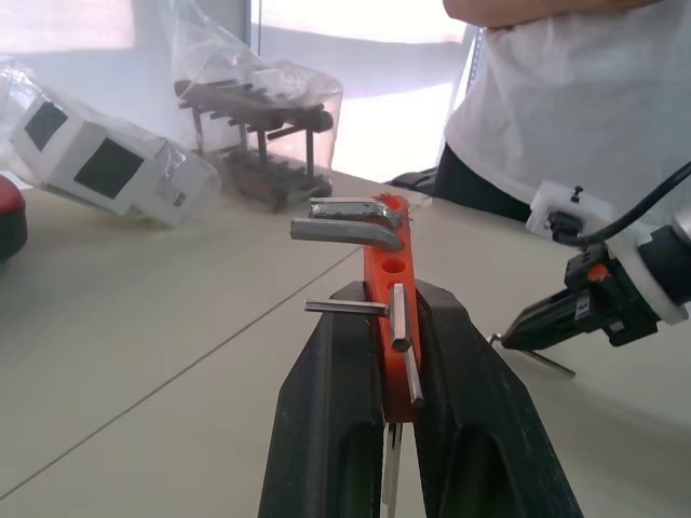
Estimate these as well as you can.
Distance of the holder at (391, 292) from the lens, in centimeters? Return JSON.
Answer:
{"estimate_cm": 7.4}
I need to know which of the white shirt at (571, 98) and the point at (97, 412) is farther from the camera. Return JSON.
Answer:
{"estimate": "white shirt at (571, 98)"}
Please tell me whether the point at (391, 319) or the point at (578, 101) is farther from the camera. Return JSON.
Answer:
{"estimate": "point at (578, 101)"}
From the camera's point of view, how much farther is the point at (296, 103) than the point at (62, 139), in centimeters? Return JSON.
Answer:
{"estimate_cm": 16.2}
